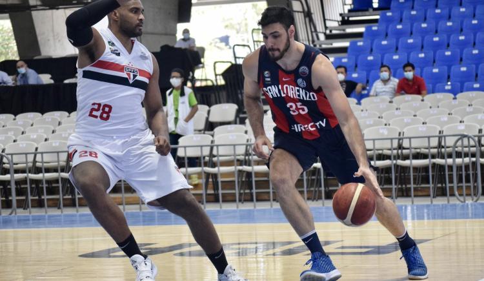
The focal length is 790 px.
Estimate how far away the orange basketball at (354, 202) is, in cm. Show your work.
Opposite edges: (332, 204), (376, 204)
Physical span ~ 26.8 cm
Span in the image = 376 - 332 = 44 px
Depth = focal length * physical span / span in the image = 790 * 26.8 / 44 = 481.2 cm
